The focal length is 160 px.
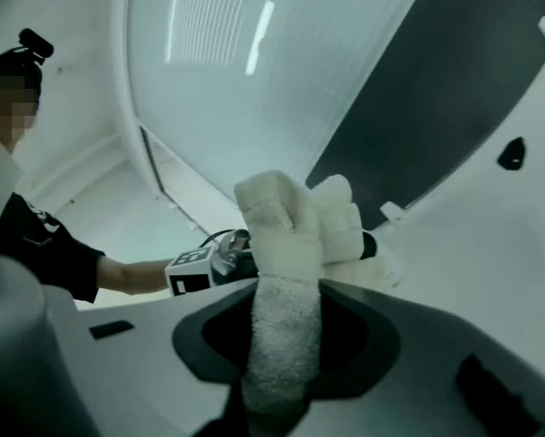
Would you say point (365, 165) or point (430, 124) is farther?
point (365, 165)

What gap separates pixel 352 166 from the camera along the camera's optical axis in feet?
1.054

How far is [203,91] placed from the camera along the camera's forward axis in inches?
18.08

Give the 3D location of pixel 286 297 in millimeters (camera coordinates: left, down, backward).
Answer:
(-7, 43, -85)

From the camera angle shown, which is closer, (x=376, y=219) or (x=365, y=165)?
(x=365, y=165)

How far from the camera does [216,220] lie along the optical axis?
1.529m

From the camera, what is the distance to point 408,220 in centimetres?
29.2

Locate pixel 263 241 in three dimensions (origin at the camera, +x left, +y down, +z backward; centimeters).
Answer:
(0.5, 1.4, -9.6)

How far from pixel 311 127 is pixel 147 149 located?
1499 mm

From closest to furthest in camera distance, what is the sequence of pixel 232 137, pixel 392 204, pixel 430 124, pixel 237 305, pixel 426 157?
pixel 237 305 → pixel 430 124 → pixel 426 157 → pixel 392 204 → pixel 232 137

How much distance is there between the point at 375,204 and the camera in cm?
34.5

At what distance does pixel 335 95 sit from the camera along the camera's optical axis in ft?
0.932

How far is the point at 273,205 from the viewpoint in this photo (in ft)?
0.309

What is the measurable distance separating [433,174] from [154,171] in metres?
1.949

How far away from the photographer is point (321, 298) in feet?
0.293

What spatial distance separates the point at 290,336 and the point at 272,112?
1.570 feet

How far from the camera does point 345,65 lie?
228 millimetres

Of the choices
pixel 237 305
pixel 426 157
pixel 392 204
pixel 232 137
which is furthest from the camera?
pixel 232 137

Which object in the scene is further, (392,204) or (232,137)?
(232,137)

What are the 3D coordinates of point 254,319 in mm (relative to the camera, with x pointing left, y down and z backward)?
(11, 59, -87)

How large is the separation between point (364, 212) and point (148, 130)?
136.0 cm

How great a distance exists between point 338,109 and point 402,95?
14.9 cm

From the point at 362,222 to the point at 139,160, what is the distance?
198.4 cm
